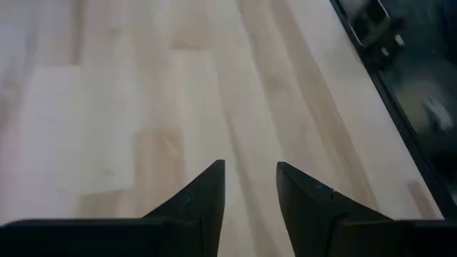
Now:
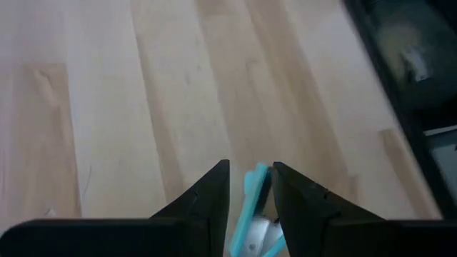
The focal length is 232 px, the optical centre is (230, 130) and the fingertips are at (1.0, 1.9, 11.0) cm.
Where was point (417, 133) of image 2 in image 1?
[441, 184]
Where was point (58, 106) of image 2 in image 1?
[178, 158]
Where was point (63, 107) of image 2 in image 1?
[180, 158]
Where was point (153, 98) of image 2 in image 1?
[238, 153]
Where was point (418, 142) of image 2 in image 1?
[442, 193]
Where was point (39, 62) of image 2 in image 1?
[164, 128]
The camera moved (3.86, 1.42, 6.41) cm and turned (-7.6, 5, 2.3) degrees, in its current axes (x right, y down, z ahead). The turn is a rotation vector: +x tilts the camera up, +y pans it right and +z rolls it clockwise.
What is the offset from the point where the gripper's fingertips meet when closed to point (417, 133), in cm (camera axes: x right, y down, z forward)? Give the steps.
Match in image 1: (441, 184)
Lens distortion: small, but the point shifts too little to triangulate reliably
Depth by eye ≈ 19.0 cm
Right of the camera ≈ 15.5 cm
Down from the camera ≈ 0.3 cm
From the fingertips = (right, down, depth) - fingertips = (15.5, 0.3, 19.0) - (1.0, 1.9, 11.0) = (14.5, -1.6, 8.0) cm
Between the fingers? no
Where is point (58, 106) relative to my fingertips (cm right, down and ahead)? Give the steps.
Match in image 1: (178, 158)
Lens distortion: small
Corrected for the turn = (178, 158) rotated by (7.6, -5, -2.3) degrees = (157, 130)
Shift in x = 157 - 58 = 99 px
Pixels from centre = 157 - 230 = -73 px
Depth = (focal length × move right - pixels from centre × move ahead) / shift = (232 × 3.86 - (-73) × 6.41) / 99 = (895.52 - (-467.93)) / 99 = 1363.45 / 99 = 13.8 cm
Right of the camera = (x - centre x) × depth / focal length = (58 - 230) × 13.8 / 232 = -10.2 cm
Down from the camera = (y - centre y) × depth / focal length = (106 - 130) × 13.8 / 232 = -1.4 cm
From the fingertips = (right, down, depth) - fingertips = (-10.2, -1.4, 13.8) - (1.0, 1.9, 11.0) = (-11.2, -3.3, 2.8) cm
Between the fingers? no
